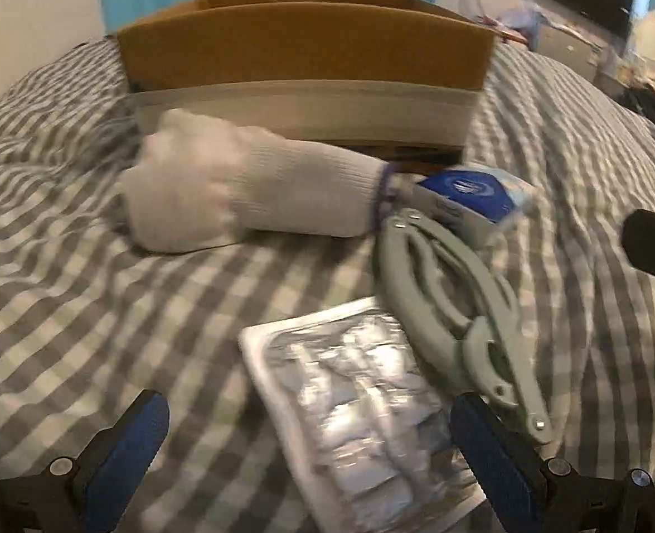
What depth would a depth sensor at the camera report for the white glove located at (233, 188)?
13.7 cm
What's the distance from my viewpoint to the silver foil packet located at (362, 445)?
9.6 cm
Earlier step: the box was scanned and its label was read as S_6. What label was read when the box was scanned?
The label was read as S_6.
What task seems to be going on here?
Picking up items near a box
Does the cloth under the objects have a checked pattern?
Yes, the cloth has a checked pattern.
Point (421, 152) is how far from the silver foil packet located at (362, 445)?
17.2 cm
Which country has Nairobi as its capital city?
Nairobi is the capital of Kenya.
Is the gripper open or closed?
The gripper is open.
